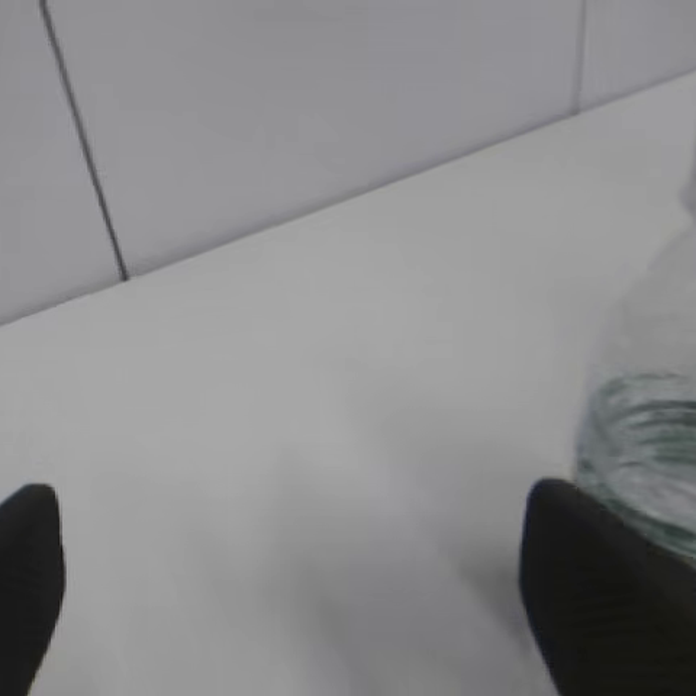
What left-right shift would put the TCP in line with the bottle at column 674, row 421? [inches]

Right: 3.3 inches

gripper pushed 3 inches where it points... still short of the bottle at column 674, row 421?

No

